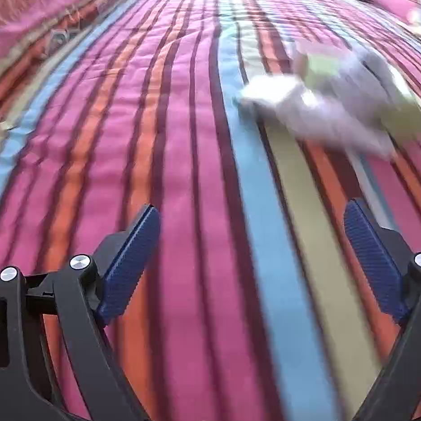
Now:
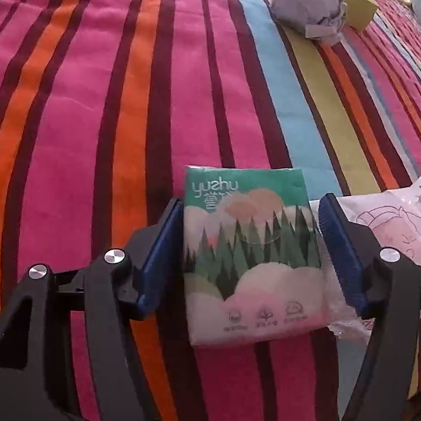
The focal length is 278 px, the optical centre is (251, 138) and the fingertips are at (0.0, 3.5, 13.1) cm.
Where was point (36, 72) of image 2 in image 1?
[61, 232]
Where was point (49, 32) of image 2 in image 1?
[65, 193]
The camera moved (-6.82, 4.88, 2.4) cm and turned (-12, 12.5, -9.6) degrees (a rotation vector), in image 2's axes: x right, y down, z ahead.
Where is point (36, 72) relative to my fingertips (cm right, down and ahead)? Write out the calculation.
Match in image 1: (61, 232)
Lens distortion: too large to triangulate
Estimated depth: about 11.9 cm
Right of the camera: about -12.2 cm
Down from the camera: about -3.7 cm
Offset = (right, down, depth) - fingertips = (-12.2, -3.7, 11.9) - (0.0, 3.5, 13.1) = (-12.2, -7.2, -1.2) cm
Between the fingers? no
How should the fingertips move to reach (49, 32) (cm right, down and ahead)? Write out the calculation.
Match in image 1: (65, 193)
Lens distortion: noticeable, but triangulation still works here
Without the rotation = (65, 193) rotated by (12, -12.5, 9.6) degrees = (-40, 96)
Shift in x = -40 - 49 = -89 px
Pixels from centre = -40 - 251 = -291 px
Depth = (focal length * move right - pixels from centre * move ahead) / shift = (278 * (-6.82) - (-291) * 2.4) / (-89) = (-1895.96 - (-698.4)) / (-89) = -1197.56 / (-89) = 13.5 cm
Right of the camera: about -13.1 cm
Down from the camera: about -6.9 cm
Offset = (right, down, depth) - fingertips = (-13.1, -6.9, 13.5) - (0.0, 3.5, 13.1) = (-13.1, -10.4, 0.4) cm
Between the fingers? no
